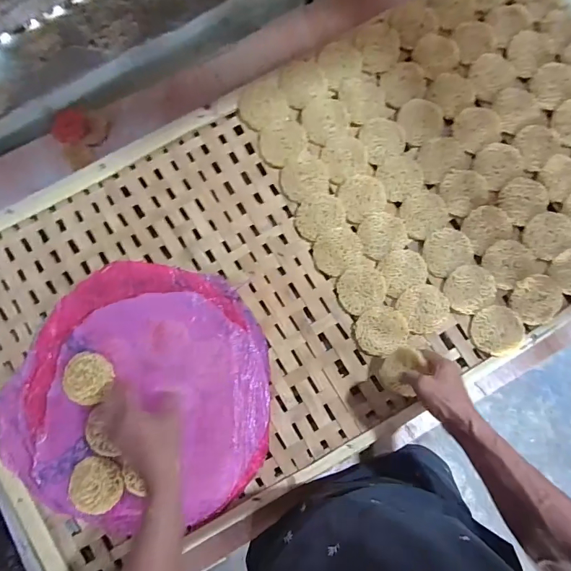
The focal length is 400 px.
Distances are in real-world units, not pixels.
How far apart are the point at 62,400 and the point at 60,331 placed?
0.340 ft

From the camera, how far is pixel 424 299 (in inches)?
24.19

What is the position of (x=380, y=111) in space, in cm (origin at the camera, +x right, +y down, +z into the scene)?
(16.4, -28.2, 70.7)

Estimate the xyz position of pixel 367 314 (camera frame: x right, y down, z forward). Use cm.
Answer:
(13.3, 5.0, 62.3)

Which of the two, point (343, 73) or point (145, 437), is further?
point (343, 73)

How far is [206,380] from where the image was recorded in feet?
2.003

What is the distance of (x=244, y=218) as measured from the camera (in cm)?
69.8

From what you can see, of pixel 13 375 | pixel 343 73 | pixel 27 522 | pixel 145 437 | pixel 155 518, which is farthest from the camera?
pixel 343 73

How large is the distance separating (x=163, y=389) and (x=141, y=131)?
471mm

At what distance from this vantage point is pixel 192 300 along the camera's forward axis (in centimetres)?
65.0

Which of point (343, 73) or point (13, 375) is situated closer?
point (13, 375)

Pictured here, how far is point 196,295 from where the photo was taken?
65.5 cm

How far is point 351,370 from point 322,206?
10.63 inches

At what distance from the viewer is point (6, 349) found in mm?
672

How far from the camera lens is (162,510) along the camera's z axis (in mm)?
438

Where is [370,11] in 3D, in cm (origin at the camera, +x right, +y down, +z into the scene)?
(16.5, -49.0, 80.6)

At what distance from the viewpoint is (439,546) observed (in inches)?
11.10

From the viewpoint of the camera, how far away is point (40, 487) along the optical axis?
1.922 ft

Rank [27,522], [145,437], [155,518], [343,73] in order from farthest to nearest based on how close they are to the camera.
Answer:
1. [343,73]
2. [27,522]
3. [145,437]
4. [155,518]

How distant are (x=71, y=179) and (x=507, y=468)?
77.5cm

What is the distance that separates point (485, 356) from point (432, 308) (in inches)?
4.31

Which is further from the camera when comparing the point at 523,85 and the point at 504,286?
the point at 523,85

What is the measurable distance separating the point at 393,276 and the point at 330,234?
122 millimetres
